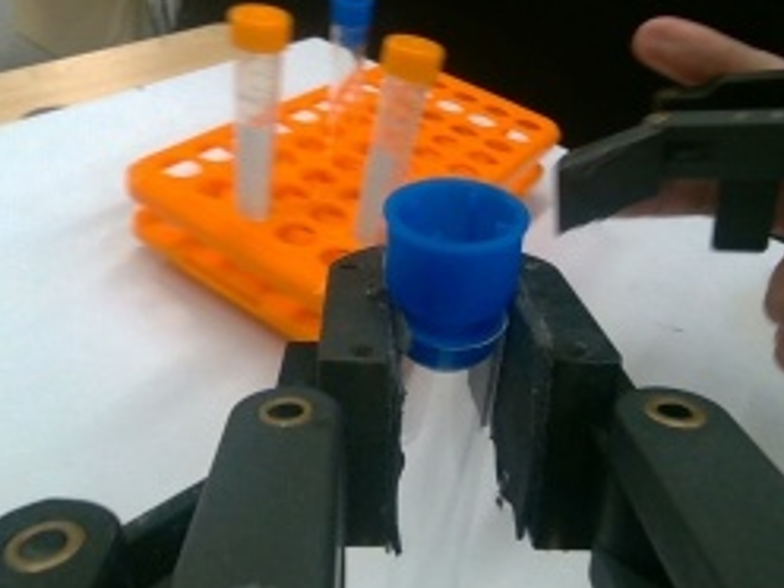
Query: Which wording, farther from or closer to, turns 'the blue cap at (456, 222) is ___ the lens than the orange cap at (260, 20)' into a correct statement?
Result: Closer to.
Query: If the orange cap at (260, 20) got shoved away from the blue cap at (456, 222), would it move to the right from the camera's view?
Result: No.
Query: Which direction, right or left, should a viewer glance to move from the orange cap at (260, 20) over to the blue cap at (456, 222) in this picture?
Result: Right.
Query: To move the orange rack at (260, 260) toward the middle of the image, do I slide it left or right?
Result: Right.
